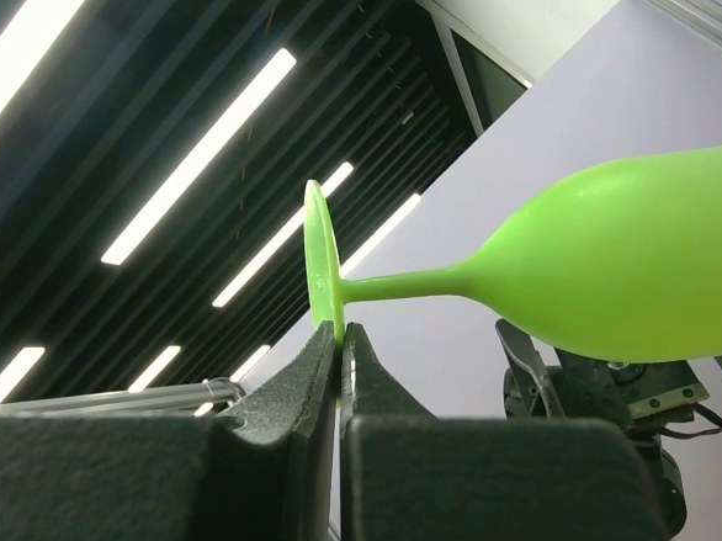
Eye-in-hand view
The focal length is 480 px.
depth at the surface at (218,44) = 1.94 meters
the surface at (181,224) vs the surface at (132,170) farther = the surface at (181,224)
3D dist the surface at (181,224) to the surface at (286,147) = 0.72 meters
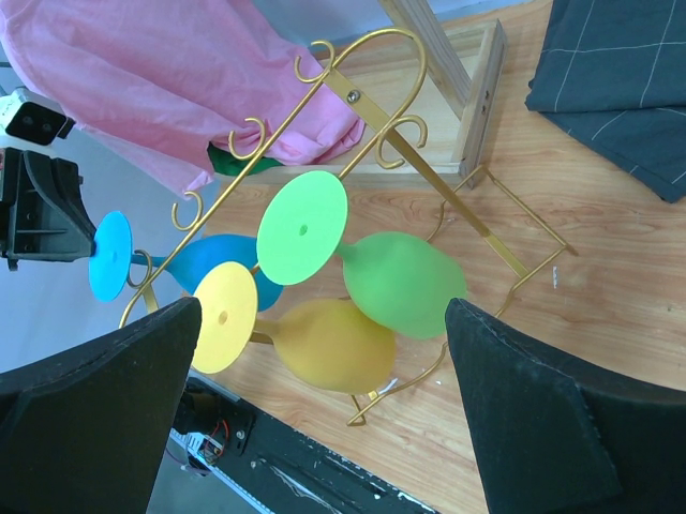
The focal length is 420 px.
depth at the surface at (110,233) = 0.35 meters
the surface at (53,187) vs the surface at (588,497) farther = the surface at (53,187)
3D dist the surface at (600,295) to the surface at (374,450) = 0.33 meters
